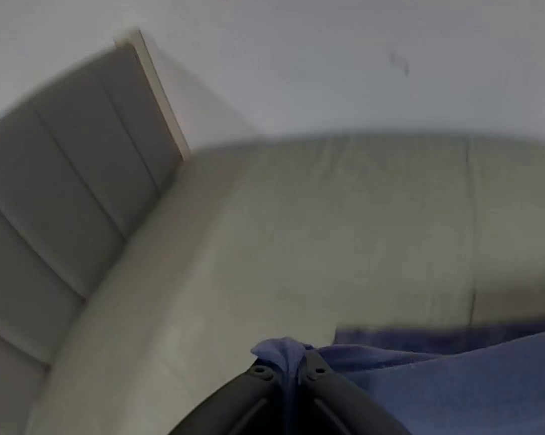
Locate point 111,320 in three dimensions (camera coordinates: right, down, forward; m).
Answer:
(-0.255, 0.157, 0.384)

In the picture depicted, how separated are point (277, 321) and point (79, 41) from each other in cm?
92.4

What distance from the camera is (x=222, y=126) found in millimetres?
749

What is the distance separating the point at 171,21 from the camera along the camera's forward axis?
1.843 ft

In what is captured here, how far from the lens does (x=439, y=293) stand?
29.1cm

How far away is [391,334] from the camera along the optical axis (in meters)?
0.27

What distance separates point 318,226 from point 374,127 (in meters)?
0.34

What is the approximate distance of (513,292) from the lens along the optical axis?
10.10 inches

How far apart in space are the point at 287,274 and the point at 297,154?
0.30m

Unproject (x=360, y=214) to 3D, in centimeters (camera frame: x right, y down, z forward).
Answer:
(13.3, -0.4, 41.9)

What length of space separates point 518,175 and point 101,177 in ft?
2.63

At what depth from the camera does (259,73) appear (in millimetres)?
624

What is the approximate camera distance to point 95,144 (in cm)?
49.1

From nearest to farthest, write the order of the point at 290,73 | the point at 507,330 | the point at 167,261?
the point at 507,330 → the point at 167,261 → the point at 290,73

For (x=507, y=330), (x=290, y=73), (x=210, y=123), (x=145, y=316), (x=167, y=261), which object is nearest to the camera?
(x=507, y=330)

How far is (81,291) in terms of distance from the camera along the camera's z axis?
44.9 cm

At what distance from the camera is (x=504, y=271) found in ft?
0.92

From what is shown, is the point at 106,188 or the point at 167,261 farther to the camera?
the point at 106,188

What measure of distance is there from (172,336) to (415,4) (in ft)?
2.37

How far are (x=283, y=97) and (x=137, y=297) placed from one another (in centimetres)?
53.6

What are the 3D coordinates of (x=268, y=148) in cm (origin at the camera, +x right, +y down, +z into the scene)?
(-0.9, -15.8, 64.2)

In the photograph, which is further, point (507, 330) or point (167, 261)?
point (167, 261)

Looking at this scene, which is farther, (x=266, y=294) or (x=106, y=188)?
(x=106, y=188)
